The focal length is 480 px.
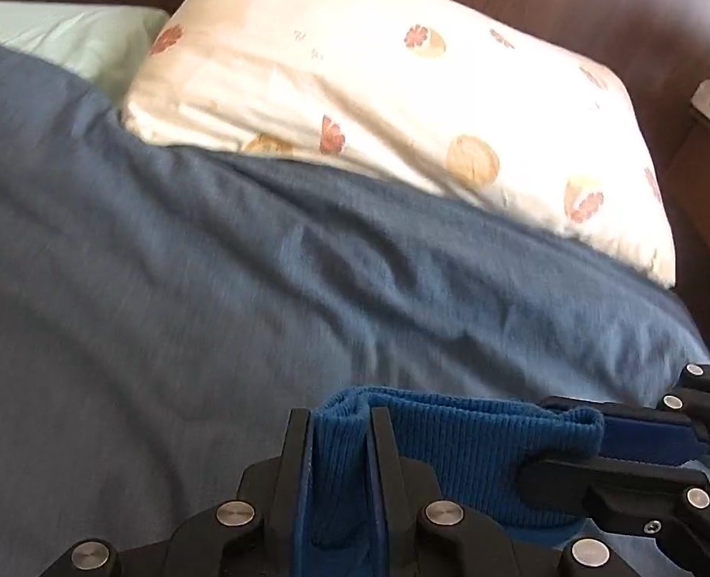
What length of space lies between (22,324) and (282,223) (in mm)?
203

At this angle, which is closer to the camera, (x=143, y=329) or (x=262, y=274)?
(x=143, y=329)

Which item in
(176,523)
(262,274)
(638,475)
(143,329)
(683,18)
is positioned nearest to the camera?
(638,475)

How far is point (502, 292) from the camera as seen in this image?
37.3cm

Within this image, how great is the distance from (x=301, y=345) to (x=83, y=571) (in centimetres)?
26.3

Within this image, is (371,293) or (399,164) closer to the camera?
(371,293)

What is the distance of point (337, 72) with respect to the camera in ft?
1.371

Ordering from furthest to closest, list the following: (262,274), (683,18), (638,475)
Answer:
(683,18) → (262,274) → (638,475)

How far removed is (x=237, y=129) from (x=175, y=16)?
0.550 feet

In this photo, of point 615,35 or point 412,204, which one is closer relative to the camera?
point 412,204

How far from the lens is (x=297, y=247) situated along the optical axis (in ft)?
1.162

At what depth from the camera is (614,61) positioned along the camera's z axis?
2.120ft

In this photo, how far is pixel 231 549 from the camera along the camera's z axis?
0.216 feet

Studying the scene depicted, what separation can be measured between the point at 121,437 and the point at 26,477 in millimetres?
61

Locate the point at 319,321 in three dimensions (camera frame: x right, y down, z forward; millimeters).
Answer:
(-25, 23, 332)

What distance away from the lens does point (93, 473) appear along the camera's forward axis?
0.701 feet

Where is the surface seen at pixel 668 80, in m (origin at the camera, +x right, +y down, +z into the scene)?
(0.552, -0.367, 0.644)

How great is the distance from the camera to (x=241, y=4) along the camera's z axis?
413mm

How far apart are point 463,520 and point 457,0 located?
0.742 m

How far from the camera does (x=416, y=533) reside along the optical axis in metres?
0.072

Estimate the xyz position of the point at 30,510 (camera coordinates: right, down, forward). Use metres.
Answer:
(-0.168, 0.115, 0.185)

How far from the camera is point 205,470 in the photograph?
0.242 m

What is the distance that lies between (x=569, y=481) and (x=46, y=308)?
30.6cm
